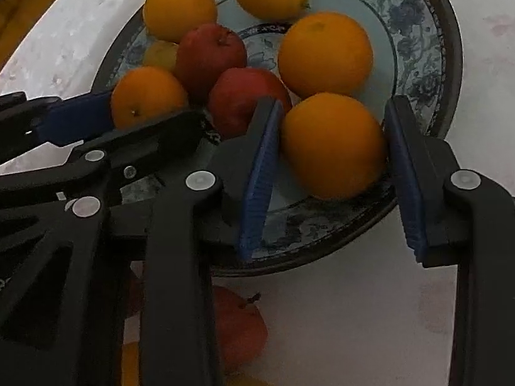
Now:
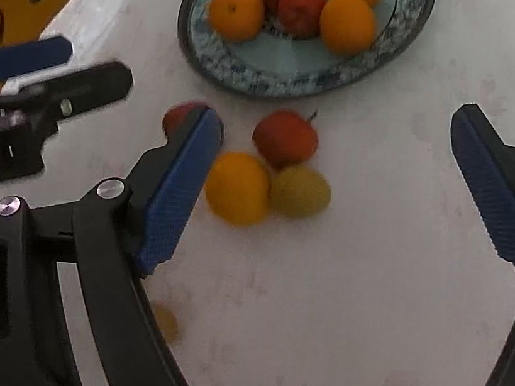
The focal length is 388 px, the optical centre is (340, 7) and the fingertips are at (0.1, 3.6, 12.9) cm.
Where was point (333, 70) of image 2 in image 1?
[302, 224]
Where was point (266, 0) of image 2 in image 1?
[192, 90]
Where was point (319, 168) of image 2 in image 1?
[269, 378]
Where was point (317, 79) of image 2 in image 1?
[276, 240]
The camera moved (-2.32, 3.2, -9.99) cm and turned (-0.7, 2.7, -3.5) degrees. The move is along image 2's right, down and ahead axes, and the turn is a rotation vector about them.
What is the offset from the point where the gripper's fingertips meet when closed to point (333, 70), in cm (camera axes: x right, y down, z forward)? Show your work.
In image 1: (302, 224)
Lens distortion: too large to triangulate
Depth by eye: about 21.7 cm
Right of the camera = (x - centre x) * depth / focal length = (333 - 340) * 21.7 / 388 = -0.4 cm
Down from the camera = (y - centre y) * depth / focal length = (70 - 7) * 21.7 / 388 = 3.5 cm
Offset = (right, down, depth) - fingertips = (-0.4, 3.5, 21.7) - (0.1, 3.6, 12.9) = (-0.5, -0.1, 8.8) cm
Is that point where the fingertips would close? no
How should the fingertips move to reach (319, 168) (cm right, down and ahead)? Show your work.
In image 1: (269, 378)
Lens distortion: too large to triangulate
Depth by eye: about 18.4 cm
Right of the camera: about -1.1 cm
Down from the camera: about 8.2 cm
Offset = (right, down, depth) - fingertips = (-1.1, 8.2, 18.4) - (0.1, 3.6, 12.9) = (-1.2, 4.6, 5.5) cm
Is that point where the fingertips would close? no
